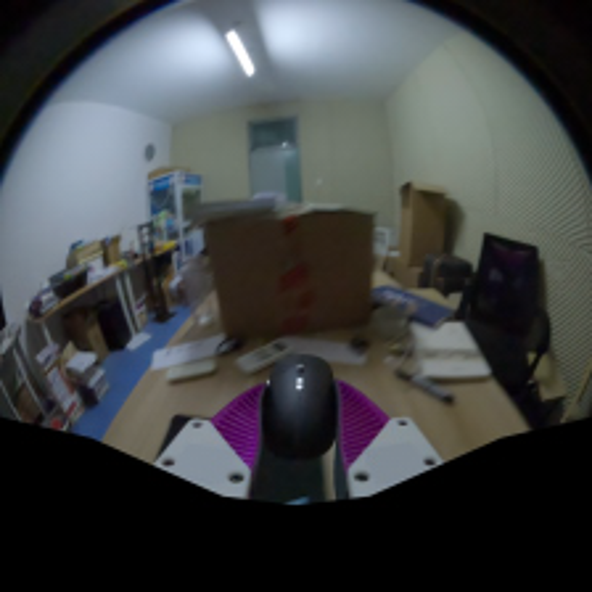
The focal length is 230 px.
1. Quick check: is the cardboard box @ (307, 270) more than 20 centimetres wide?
Yes
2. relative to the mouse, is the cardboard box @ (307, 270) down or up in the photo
Up
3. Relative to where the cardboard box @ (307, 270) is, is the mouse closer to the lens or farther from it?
Closer
